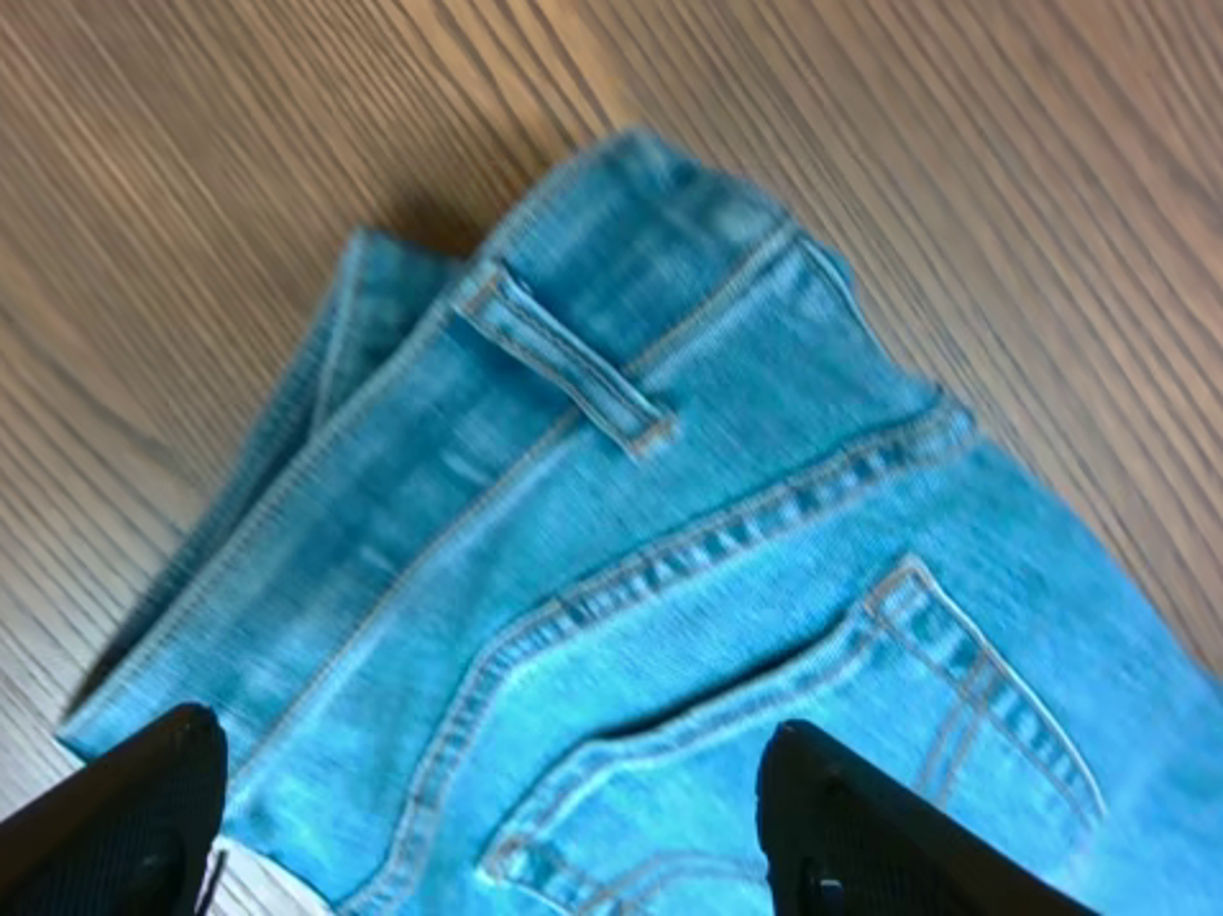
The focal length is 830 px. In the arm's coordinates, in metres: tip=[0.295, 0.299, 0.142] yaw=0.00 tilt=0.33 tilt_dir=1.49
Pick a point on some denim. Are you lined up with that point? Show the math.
Denim: pixel (612, 528)
Going straight down, the gripper lands at: (481, 514)
Offset right in the picture ≈ 0.038 m
Offset up in the picture ≈ -0.004 m
Picture right, in the arm's axes = (cos(yaw), sin(yaw)) = (cos(0.00), sin(0.00)) = (1.000, 0.000)
Picture up, in the arm's axes = (-sin(yaw), cos(yaw)) = (0.000, 1.000)
Move = offset right · picture right + offset up · picture up = 0.038 · (1.000, 0.000) + (-0.004) · (0.000, 1.000) = (0.038, -0.004) m
Goal = tip + move = (0.295, 0.299) + (0.038, -0.004) = (0.333, 0.295) m
Length of the move = √(0.038² + (-0.004)²) = 0.038 m
Lined up (within 0.02 m)? 0.038 ≥ 0.02, so no
